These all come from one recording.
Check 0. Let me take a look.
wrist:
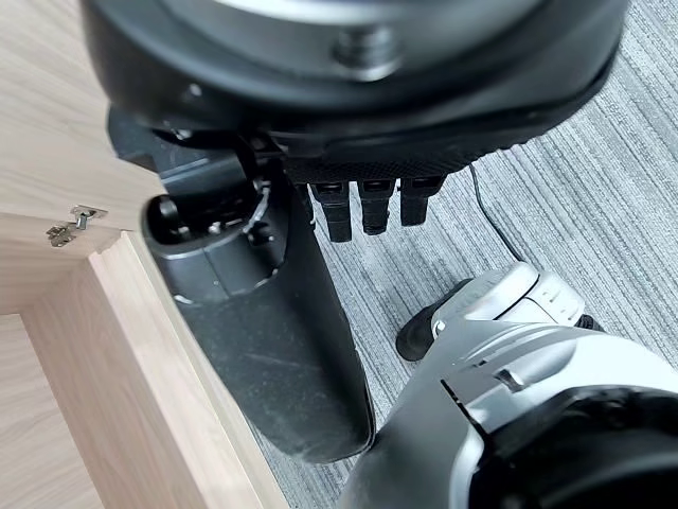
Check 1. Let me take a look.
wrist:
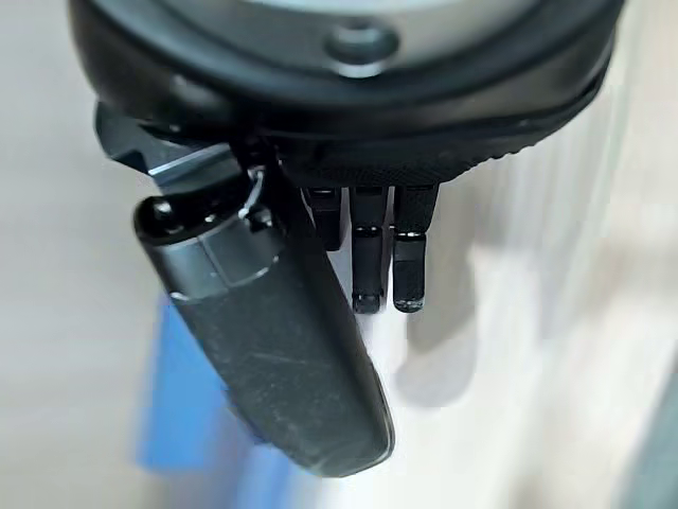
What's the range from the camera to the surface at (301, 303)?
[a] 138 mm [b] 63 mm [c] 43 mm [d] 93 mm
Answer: b
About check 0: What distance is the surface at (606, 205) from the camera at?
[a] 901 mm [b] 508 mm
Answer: b
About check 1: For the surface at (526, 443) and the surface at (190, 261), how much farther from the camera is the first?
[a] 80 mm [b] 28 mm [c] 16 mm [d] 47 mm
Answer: a
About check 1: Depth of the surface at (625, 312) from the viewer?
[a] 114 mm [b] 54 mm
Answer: a
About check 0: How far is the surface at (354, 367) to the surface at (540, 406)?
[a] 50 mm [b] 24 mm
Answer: a
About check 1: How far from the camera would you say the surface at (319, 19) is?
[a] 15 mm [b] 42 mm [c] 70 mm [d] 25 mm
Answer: b
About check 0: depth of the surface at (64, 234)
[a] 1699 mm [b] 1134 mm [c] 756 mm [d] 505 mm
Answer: d
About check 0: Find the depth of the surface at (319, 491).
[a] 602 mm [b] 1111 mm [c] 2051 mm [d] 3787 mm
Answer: a
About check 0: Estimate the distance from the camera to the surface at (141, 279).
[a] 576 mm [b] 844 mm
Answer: a
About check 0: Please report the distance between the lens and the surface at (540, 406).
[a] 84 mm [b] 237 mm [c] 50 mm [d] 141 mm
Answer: a
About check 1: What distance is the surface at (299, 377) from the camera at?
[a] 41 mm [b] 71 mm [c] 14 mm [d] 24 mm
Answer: b
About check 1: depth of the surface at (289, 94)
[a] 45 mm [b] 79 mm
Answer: a
